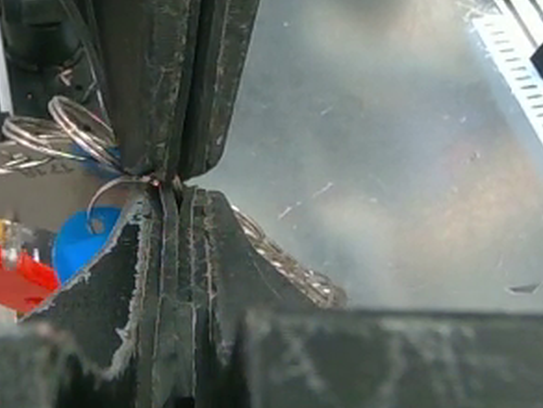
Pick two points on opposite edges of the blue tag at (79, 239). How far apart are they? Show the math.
Real span: about 1.6 cm
Opposite edges: (54, 265), (111, 208)
Span in pixels = sqrt((111 - 54)^2 + (265 - 208)^2) = 81 px
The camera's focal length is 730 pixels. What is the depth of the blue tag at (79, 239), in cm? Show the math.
Distance from the camera = focal length * real span / span in pixels = 730 * 1.6 / 81 = 14.4 cm
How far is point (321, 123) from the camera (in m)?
0.631
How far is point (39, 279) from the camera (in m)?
0.161
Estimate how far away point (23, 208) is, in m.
0.152
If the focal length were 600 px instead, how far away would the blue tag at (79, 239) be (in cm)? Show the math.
Distance from the camera = focal length * real span / span in pixels = 600 * 1.6 / 81 = 11.9 cm
